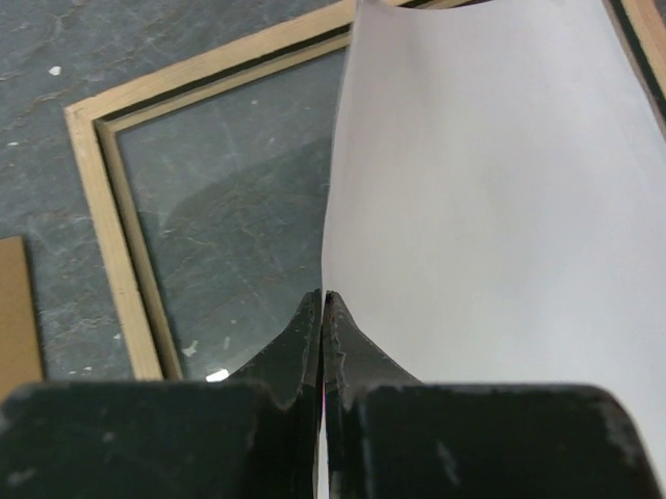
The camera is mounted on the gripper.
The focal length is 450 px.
- closer to camera (the point at (546, 208) vs the point at (44, 38)): The point at (546, 208)
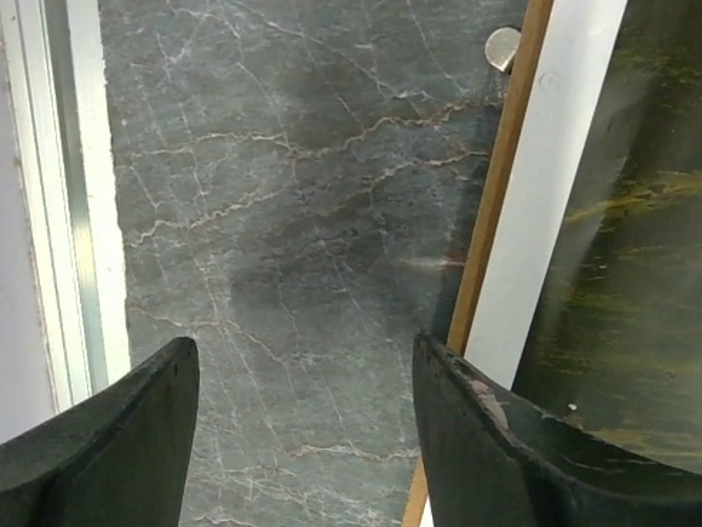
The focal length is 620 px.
- closer to camera (the point at (494, 163) vs the point at (72, 200)): The point at (494, 163)
